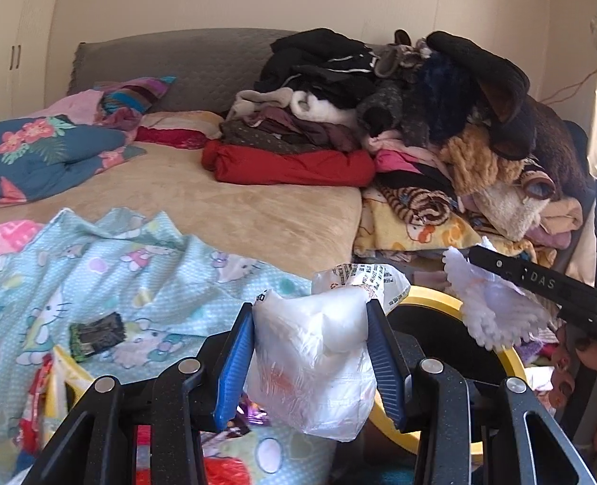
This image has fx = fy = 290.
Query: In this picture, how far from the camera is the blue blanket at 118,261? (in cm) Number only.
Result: 38.8
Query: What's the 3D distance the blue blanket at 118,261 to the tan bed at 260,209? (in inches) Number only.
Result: 14.2
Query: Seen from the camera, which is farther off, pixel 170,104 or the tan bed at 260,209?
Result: pixel 170,104
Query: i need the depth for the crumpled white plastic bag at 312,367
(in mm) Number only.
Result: 107
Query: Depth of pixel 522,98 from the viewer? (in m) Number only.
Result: 0.554
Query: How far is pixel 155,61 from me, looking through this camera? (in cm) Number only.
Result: 133.5
